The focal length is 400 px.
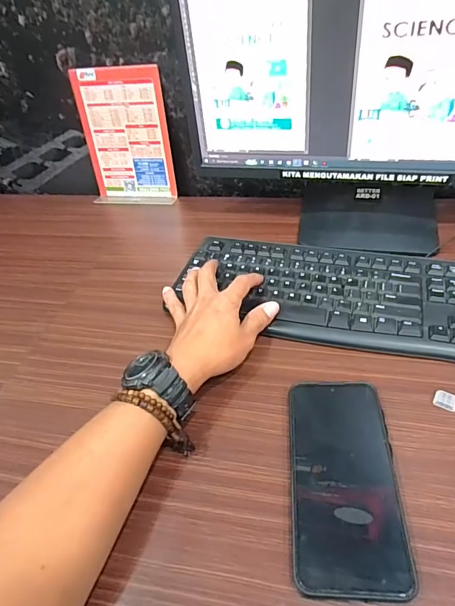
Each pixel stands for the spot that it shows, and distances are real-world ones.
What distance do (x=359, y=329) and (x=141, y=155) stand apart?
0.482 metres

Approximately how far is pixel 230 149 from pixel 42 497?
46.0cm

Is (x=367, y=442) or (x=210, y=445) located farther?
(x=210, y=445)

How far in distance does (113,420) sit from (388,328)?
279 mm

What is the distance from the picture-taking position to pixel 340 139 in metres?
0.503

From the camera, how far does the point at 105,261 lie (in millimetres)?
582

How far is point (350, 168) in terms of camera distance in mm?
523

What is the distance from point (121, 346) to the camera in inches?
18.87

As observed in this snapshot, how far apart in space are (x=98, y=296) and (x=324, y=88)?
1.270ft

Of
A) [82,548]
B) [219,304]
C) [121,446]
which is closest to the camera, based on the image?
[82,548]

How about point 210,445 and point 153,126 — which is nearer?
point 210,445

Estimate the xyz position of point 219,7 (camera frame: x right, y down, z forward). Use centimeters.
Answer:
(-0.9, -34.3, 44.6)

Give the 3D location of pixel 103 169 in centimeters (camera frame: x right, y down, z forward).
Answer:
(-22.0, -23.9, 71.0)

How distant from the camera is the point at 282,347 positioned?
43.1 centimetres

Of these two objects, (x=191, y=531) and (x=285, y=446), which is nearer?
(x=191, y=531)

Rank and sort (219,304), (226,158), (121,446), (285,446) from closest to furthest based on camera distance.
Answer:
(121,446)
(285,446)
(219,304)
(226,158)

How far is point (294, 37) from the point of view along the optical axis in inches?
17.55

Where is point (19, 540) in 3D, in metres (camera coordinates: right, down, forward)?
(-0.124, 0.142, 0.255)

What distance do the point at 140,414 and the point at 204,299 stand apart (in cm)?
13.8

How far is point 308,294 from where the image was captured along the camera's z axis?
1.513ft

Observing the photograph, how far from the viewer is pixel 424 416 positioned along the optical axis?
0.357 metres

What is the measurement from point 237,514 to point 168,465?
0.073m

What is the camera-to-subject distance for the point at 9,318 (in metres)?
0.523
